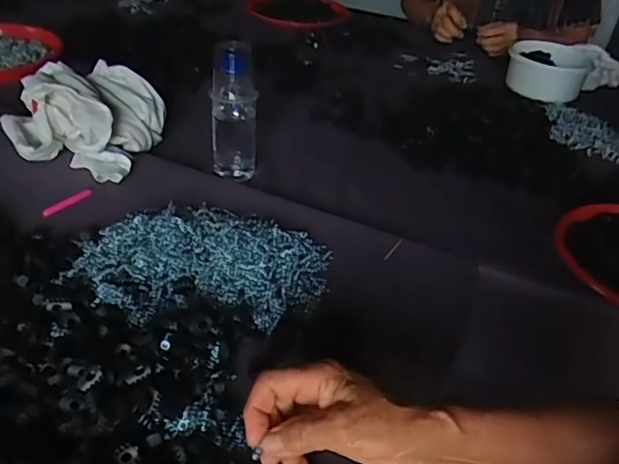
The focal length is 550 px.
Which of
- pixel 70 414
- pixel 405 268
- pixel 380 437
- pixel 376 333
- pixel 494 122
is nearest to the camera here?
pixel 380 437

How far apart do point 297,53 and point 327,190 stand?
597mm

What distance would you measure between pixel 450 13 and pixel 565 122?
0.418 metres

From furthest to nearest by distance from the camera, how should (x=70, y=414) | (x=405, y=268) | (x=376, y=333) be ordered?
1. (x=405, y=268)
2. (x=376, y=333)
3. (x=70, y=414)

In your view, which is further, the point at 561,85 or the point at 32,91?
the point at 561,85

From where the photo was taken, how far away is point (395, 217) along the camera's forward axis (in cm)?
74.7

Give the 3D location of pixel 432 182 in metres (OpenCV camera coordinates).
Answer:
(0.184, -0.075, 0.824)

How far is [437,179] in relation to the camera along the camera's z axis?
83.1cm

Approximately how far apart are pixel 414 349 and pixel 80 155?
1.651ft

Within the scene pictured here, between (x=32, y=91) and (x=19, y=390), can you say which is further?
(x=32, y=91)

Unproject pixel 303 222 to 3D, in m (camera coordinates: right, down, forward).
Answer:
(-0.007, -0.012, 0.694)

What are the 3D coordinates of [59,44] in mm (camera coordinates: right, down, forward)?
(-495, -372, 1096)

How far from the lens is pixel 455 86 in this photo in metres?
1.124

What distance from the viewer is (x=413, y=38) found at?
1291mm

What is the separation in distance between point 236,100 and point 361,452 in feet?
1.605

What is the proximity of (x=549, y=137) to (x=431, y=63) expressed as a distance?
0.369 metres

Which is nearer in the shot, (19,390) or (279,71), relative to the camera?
(19,390)

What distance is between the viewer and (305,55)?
125.2 cm

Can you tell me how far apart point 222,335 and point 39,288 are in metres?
0.189

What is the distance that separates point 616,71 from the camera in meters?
1.187

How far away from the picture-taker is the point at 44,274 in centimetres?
55.7

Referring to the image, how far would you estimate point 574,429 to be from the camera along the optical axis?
37.9 cm

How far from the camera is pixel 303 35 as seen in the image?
1247 millimetres
